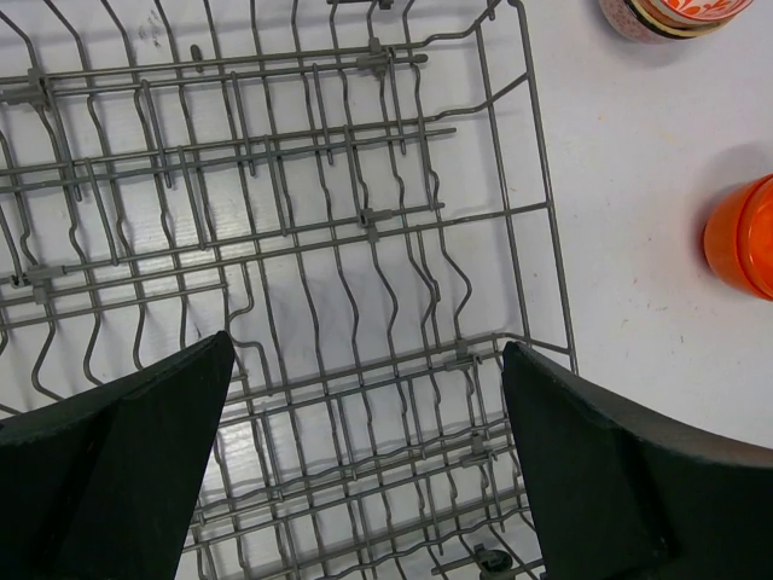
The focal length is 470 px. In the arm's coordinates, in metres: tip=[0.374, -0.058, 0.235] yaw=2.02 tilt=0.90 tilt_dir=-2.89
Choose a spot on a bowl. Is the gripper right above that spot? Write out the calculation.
Bowl: pixel (728, 236)
Going straight down, the gripper lands at: (310, 313)
Offset right in the picture ~ 0.341 m
Offset up in the picture ~ 0.068 m
Picture right, in the arm's axes = (cos(yaw), sin(yaw)) = (cos(2.02), sin(2.02)) = (-0.434, 0.901)
Picture up, in the arm's axes = (-sin(yaw), cos(yaw)) = (-0.901, -0.434)
Move = offset right * picture right + offset up * picture up = 0.341 * (-0.434, 0.901) + 0.068 * (-0.901, -0.434) = (-0.209, 0.278) m
Goal = tip + move = (0.374, -0.058) + (-0.209, 0.278) = (0.165, 0.220) m
Distance to move = sqrt((-0.209)**2 + 0.278**2) = 0.348 m
Lined up (within 0.02 m)? 0.348 >= 0.02, so no
